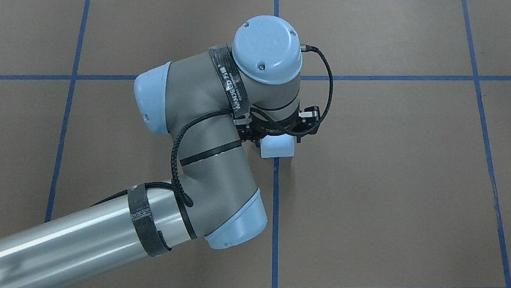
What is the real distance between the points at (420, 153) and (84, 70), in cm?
67.5
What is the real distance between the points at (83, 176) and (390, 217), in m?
0.560
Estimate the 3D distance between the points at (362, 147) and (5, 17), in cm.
78.0
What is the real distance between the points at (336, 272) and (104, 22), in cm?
68.0
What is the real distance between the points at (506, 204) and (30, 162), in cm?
87.1
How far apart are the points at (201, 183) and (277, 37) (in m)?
0.180
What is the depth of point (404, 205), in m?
0.815
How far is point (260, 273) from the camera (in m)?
0.767
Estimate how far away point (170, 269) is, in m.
0.767
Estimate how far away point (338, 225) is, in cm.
79.5
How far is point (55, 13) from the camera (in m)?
0.944
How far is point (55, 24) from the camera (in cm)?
93.7
